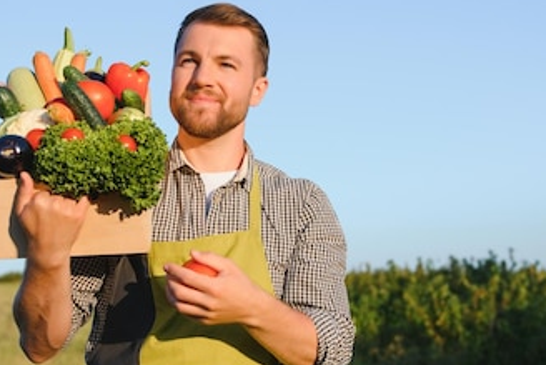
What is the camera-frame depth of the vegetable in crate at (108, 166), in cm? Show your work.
Edge pixels: (32, 166), (166, 166)
Actual span parallel to the image plane: about 38.6 cm
Span in pixels = 166 - 32 = 134 px
Focal length: about 780 px
Distance from the camera = focal length * actual span / span in pixels = 780 * 38.6 / 134 = 224.7 cm
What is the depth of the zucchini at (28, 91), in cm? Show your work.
Edge pixels: (15, 68), (33, 110)
Actual span parallel to the image plane: about 15.2 cm
Span in pixels = sqrt((33 - 15)^2 + (110 - 68)^2) = 46 px
Distance from the camera = focal length * actual span / span in pixels = 780 * 15.2 / 46 = 257.7 cm
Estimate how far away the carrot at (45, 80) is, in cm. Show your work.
Edge pixels: (39, 51), (53, 101)
Actual span parallel to the image plane: about 17.4 cm
Span in pixels = sqrt((53 - 39)^2 + (101 - 51)^2) = 52 px
Distance from the camera = focal length * actual span / span in pixels = 780 * 17.4 / 52 = 261.0 cm
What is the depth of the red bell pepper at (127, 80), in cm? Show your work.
Edge pixels: (104, 80), (149, 80)
Actual span parallel to the image plane: about 15.0 cm
Span in pixels = 149 - 104 = 45 px
Distance from the camera = focal length * actual span / span in pixels = 780 * 15.0 / 45 = 260.0 cm
